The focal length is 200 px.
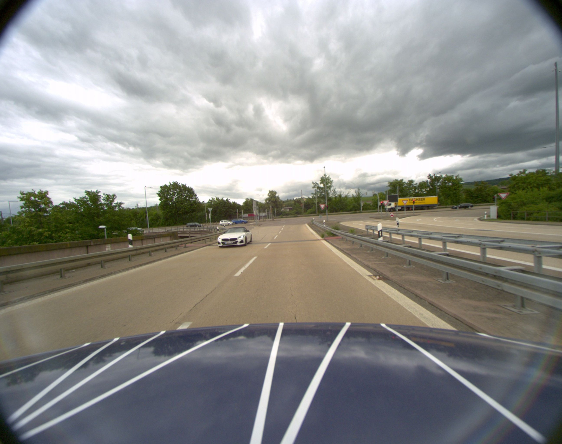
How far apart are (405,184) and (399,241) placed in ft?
215

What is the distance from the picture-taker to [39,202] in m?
24.9

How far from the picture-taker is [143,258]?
9.99 metres

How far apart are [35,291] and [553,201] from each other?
40954 millimetres

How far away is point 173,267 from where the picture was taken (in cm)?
806

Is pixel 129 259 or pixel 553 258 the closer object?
pixel 553 258

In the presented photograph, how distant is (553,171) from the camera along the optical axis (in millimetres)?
34073

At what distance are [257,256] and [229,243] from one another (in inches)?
140

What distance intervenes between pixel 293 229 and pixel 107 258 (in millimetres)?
21923

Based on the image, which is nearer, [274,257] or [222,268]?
[222,268]

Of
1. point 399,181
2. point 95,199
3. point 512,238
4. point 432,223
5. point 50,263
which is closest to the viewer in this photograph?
point 50,263

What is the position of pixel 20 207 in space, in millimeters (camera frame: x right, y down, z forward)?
(-31309, -2010, 23635)

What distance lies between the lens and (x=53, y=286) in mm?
5652

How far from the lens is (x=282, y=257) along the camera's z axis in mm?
9269

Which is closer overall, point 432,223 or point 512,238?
point 512,238

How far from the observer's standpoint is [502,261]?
5819 millimetres

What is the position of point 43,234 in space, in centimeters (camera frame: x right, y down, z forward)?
(-2862, 125, 2365)

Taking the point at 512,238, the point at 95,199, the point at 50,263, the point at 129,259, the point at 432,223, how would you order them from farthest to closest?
the point at 95,199, the point at 432,223, the point at 512,238, the point at 129,259, the point at 50,263

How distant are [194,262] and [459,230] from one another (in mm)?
18266

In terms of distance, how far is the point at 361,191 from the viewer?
67.6 meters

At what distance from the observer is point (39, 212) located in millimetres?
24465

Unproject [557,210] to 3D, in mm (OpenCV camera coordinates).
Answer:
(27995, -1351, 20066)

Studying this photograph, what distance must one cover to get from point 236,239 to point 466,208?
195 feet
